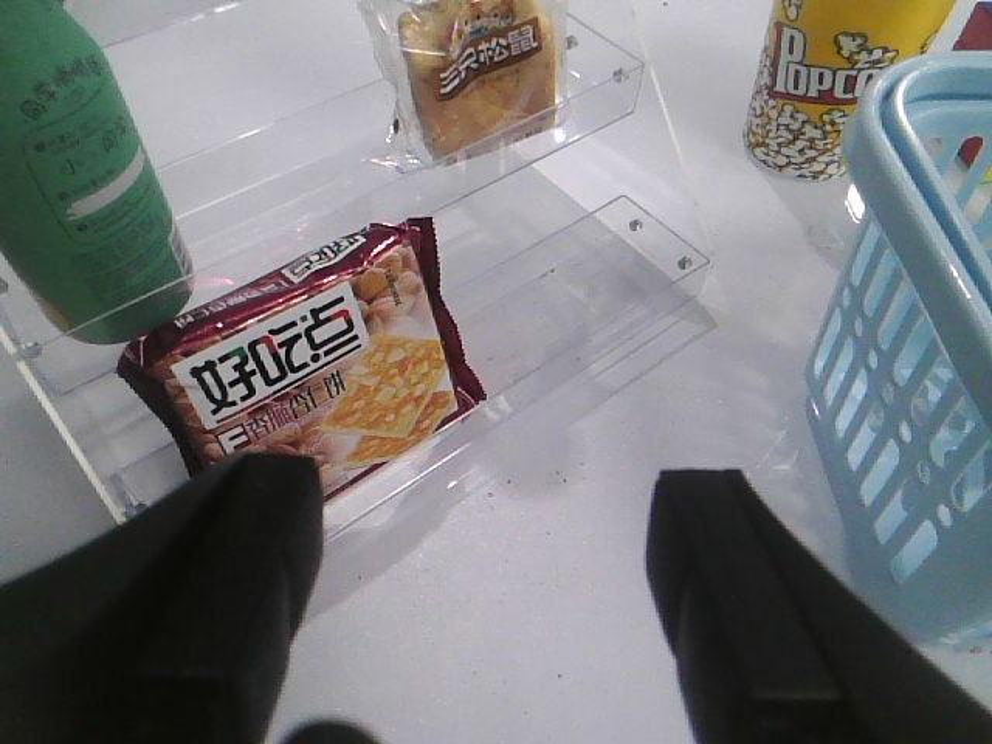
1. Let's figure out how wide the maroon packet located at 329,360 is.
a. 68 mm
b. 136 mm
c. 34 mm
b.
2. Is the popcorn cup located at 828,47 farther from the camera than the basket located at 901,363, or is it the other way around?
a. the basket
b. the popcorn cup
b.
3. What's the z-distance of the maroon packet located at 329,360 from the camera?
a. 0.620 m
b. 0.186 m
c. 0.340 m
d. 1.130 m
c.
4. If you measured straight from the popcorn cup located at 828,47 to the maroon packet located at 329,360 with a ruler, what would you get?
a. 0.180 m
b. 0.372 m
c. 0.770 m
b.
